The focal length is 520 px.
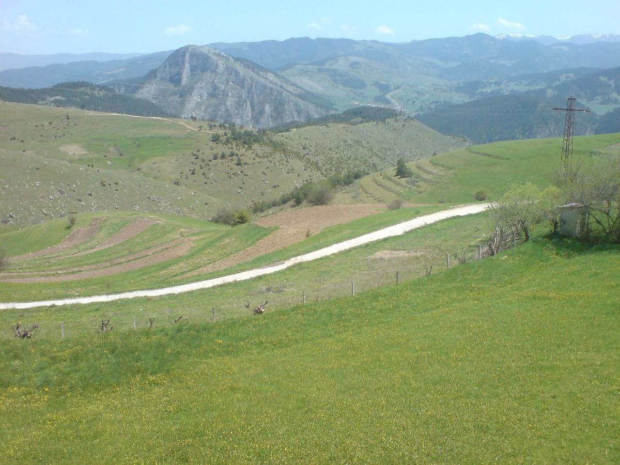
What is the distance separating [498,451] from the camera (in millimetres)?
10617

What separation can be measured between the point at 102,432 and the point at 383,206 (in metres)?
51.2

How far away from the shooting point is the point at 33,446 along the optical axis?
12.2m

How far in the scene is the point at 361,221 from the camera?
50.8m

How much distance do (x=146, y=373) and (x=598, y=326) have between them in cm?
1426

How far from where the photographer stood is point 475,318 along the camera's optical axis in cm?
1845

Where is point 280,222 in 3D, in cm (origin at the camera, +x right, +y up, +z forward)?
(-305, 100, 5453)

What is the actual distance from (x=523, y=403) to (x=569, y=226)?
17.7m

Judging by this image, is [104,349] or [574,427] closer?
[574,427]

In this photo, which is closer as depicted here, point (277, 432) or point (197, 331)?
point (277, 432)

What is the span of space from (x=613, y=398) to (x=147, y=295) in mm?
29035

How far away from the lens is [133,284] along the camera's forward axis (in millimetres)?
39969

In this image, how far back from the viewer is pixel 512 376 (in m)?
13.6

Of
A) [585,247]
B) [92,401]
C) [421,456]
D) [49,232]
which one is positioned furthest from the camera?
[49,232]

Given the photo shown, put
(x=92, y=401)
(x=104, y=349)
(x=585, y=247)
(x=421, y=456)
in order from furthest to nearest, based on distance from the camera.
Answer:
(x=585, y=247) → (x=104, y=349) → (x=92, y=401) → (x=421, y=456)

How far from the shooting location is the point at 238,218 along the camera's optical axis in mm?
72312

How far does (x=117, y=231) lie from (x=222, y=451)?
55.5 meters

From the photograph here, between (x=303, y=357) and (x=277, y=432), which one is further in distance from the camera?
(x=303, y=357)

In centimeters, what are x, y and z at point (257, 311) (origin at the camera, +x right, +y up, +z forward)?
(-225, -340, 2236)

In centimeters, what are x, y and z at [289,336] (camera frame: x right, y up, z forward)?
(-75, -384, 1925)

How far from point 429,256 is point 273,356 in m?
17.9

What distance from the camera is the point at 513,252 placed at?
83.1ft

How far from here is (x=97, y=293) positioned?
3703 cm
